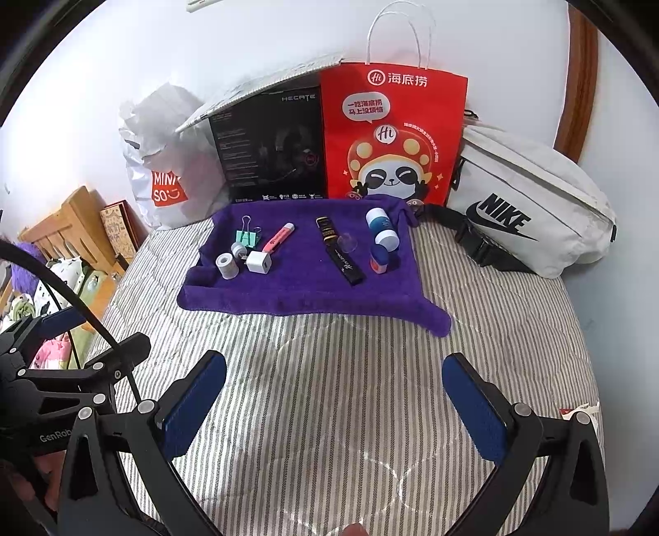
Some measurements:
What's the z-distance of the point at (272, 366) from the camera?
[A] 43.2 in
[B] 11.4 in
[C] 22.2 in
[D] 5.9 in
Answer:
B
What's the z-distance of the point at (305, 472) from the camera?
[A] 2.8 in
[B] 4.8 in
[C] 8.1 in
[D] 1.7 in
Answer:
C
I need to know which of the point at (430, 482) and the point at (302, 262) is farther from the camera.
[A] the point at (430, 482)
[B] the point at (302, 262)
Answer:
B
